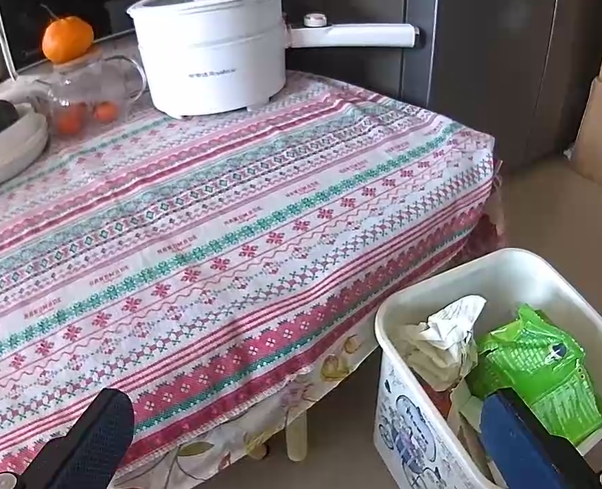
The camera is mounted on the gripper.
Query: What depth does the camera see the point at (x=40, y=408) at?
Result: The camera is 25.1 centimeters from the point at (x=40, y=408).
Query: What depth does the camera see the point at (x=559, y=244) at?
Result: The camera is 83.8 centimeters from the point at (x=559, y=244).
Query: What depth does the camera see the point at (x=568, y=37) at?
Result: The camera is 81.3 centimeters from the point at (x=568, y=37).
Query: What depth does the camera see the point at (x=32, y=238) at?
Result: The camera is 41.5 centimeters from the point at (x=32, y=238).
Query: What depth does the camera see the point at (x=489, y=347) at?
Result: The camera is 38.2 centimeters from the point at (x=489, y=347).
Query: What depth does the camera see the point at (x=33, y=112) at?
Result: The camera is 54.4 centimeters from the point at (x=33, y=112).
